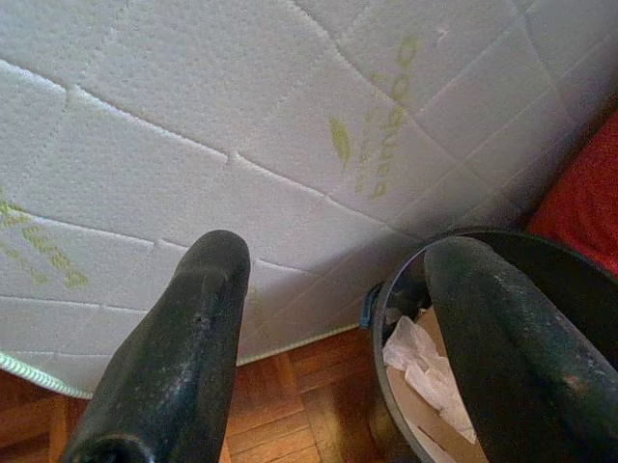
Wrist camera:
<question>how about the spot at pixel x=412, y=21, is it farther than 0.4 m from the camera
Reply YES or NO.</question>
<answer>NO</answer>
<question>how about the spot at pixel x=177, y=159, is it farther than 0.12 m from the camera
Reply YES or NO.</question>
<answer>YES</answer>
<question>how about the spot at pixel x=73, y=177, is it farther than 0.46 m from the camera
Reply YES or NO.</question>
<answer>NO</answer>
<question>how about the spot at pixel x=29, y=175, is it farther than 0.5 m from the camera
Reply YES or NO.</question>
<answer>NO</answer>
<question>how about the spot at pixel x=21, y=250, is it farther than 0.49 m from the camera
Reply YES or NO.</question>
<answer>NO</answer>
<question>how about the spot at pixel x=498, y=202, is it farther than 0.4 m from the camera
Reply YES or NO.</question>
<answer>YES</answer>
